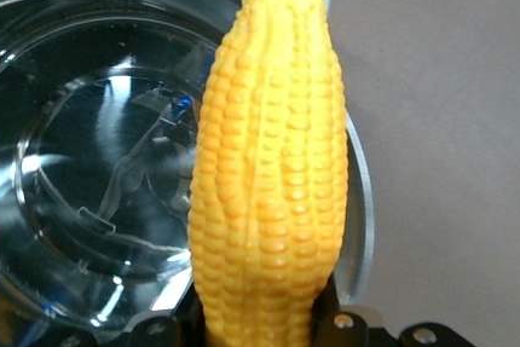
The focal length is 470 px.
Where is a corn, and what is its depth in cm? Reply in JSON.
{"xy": [270, 171], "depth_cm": 11.4}
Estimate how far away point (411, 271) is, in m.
0.36
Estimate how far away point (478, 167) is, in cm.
35.4
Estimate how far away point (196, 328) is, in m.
0.12
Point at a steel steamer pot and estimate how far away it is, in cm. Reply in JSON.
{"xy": [59, 56], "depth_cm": 26.5}
